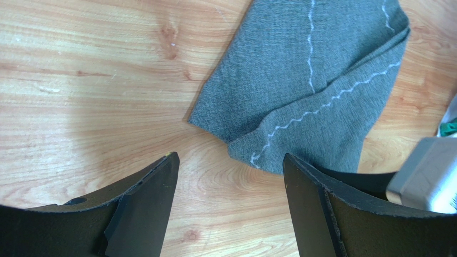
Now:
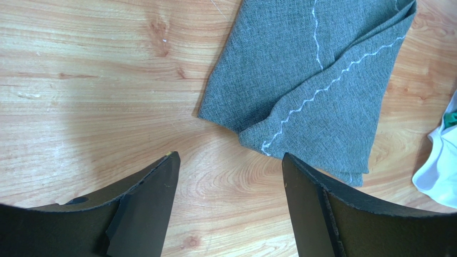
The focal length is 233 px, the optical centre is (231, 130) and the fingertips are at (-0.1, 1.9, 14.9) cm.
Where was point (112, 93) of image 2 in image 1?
[123, 91]
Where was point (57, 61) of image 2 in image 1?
[76, 60]
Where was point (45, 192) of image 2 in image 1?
[58, 180]
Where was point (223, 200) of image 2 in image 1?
[223, 197]
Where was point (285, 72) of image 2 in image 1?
[277, 91]
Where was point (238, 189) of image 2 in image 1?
[237, 187]
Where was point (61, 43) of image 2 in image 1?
[80, 43]
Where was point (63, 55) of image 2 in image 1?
[81, 55]
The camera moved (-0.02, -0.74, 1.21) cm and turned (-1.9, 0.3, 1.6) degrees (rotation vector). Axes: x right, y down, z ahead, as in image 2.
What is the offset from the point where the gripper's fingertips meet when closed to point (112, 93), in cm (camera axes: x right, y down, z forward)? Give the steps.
Match in image 1: (123, 91)
Lens distortion: small
Corrected for the turn = (123, 91) rotated by (1.9, -0.3, -1.6) degrees = (120, 86)
Disparity in x = 120 - 112 = 8 px, too small to triangulate
Depth ~ 15.8 cm
Right of the camera ~ -8.2 cm
Down from the camera ~ -2.6 cm
From the fingertips = (right, down, depth) - fingertips = (-8.2, -2.6, 15.8) - (-0.1, 1.9, 14.9) = (-8.1, -4.5, 0.9) cm
Between the fingers? no
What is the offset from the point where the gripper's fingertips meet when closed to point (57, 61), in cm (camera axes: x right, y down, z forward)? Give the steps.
Match in image 1: (76, 60)
Lens distortion: small
Corrected for the turn = (76, 60) rotated by (1.9, -0.3, -1.6) degrees = (71, 56)
Disparity in x = 71 - 57 = 14 px
Pixels from centre = 71 - 231 = -160 px
Depth = (focal length * move right - pixels from centre * move ahead) / disparity = (233 * (-0.02) - (-160) * 1.21) / 14 = (-4.66 - (-193.6)) / 14 = 188.94 / 14 = 13.5 cm
Right of the camera ~ -10.3 cm
Down from the camera ~ -4.1 cm
From the fingertips = (right, down, depth) - fingertips = (-10.3, -4.1, 13.5) - (-0.1, 1.9, 14.9) = (-10.2, -6.0, -1.4) cm
Between the fingers? no
